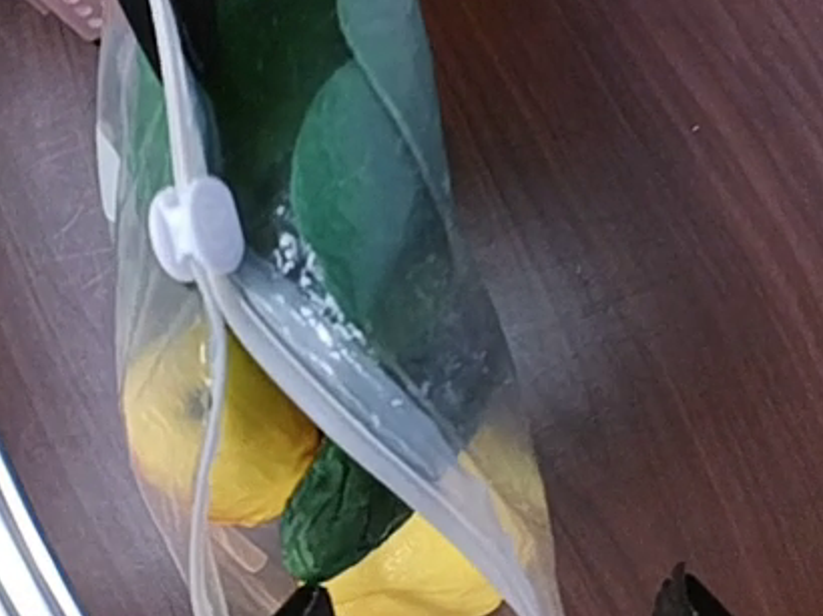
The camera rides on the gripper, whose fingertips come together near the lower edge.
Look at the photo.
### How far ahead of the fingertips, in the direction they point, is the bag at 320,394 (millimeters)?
19 mm

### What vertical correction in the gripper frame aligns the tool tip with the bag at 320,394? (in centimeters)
Up: 3 cm

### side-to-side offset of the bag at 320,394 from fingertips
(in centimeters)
Left: 3 cm

